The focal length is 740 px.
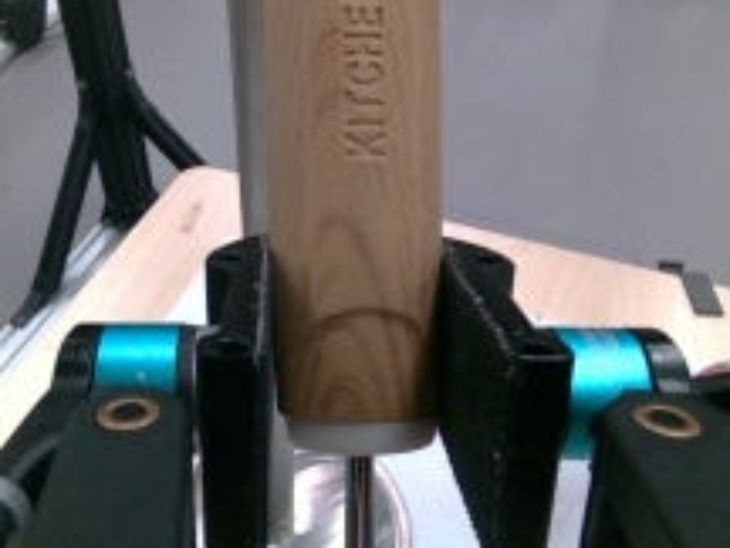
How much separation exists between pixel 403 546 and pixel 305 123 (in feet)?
1.212

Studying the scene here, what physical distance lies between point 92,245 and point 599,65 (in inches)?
57.60

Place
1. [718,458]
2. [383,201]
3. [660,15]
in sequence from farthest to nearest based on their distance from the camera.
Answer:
1. [660,15]
2. [383,201]
3. [718,458]

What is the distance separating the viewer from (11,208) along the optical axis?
5.039ft

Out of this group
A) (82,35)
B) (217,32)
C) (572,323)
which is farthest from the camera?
(217,32)

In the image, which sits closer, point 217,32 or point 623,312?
point 623,312

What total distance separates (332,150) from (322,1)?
1.8 cm

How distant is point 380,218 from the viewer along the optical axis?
92 millimetres

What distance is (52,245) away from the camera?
4.297 feet

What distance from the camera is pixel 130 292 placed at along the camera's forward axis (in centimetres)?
57.1

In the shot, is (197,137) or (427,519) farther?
(197,137)

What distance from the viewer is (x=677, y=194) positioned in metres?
1.707

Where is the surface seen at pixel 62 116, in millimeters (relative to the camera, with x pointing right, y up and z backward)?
(-781, 406, -1810)

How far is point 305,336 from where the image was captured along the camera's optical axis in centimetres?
9.3

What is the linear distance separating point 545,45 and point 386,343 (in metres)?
2.256

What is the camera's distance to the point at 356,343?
9.3cm

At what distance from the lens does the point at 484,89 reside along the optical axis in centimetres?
198.7

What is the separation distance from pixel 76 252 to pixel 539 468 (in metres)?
1.484

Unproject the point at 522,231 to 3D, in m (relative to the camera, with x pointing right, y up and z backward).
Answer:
(0.322, 0.089, -1.579)

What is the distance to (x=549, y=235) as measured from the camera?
1.581 metres

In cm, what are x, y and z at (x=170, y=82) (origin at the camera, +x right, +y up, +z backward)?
(-53.3, 52.3, -195.3)

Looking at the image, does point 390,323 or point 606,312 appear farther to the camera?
point 606,312

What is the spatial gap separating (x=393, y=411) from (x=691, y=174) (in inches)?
72.51
